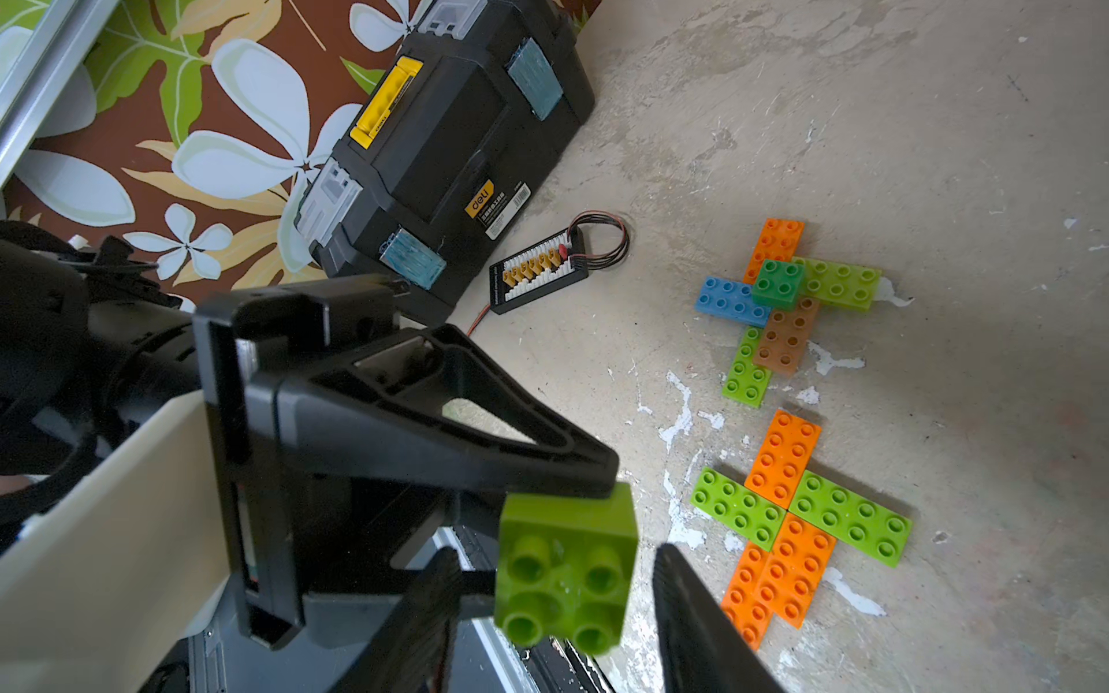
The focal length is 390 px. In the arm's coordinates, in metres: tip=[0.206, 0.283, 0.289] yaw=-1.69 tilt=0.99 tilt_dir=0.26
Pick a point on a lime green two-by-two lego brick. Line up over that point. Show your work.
Lime green two-by-two lego brick: at (564, 570)
Going straight down, the gripper lands at: (554, 567)
Gap right in the picture ≈ 0.006 m
Gap up in the picture ≈ 0.000 m
Picture right, in the arm's axes = (cos(yaw), sin(yaw)) = (cos(-1.69), sin(-1.69)) = (-0.119, -0.993)
Picture up, in the arm's axes = (-sin(yaw), cos(yaw)) = (0.993, -0.119)
Move = gap right × picture right + gap up × picture up = 0.006 × (-0.119, -0.993) + 0.000 × (0.993, -0.119) = (-0.001, -0.006) m
New position = tip + move = (0.206, 0.283) + (-0.001, -0.006) = (0.205, 0.277) m
Length of the move = √((-0.001)² + (-0.006)²) = 0.006 m
Lined up already (within 0.02 m)? 0.006 < 0.02, so yes
